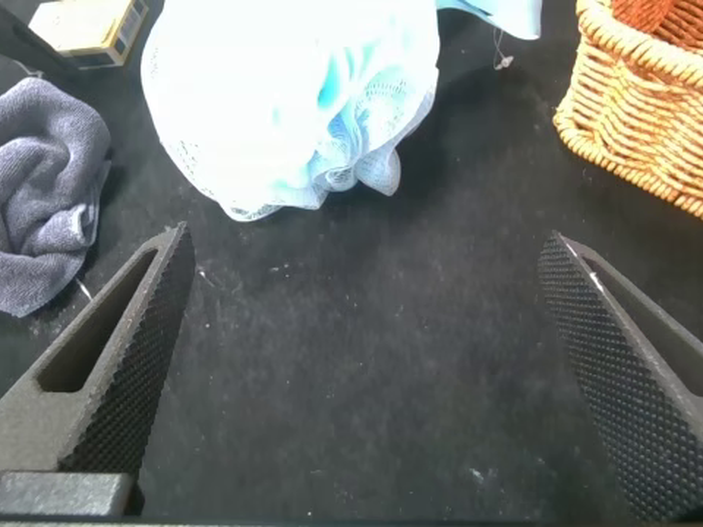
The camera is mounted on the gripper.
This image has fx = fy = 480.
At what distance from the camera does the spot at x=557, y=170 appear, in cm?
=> Somewhere near 22.7 centimeters.
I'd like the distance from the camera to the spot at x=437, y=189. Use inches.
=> Roughly 9.4 inches.
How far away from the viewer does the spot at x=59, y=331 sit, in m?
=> Roughly 0.256 meters from the viewpoint.
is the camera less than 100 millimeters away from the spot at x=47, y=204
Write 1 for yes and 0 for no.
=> 0
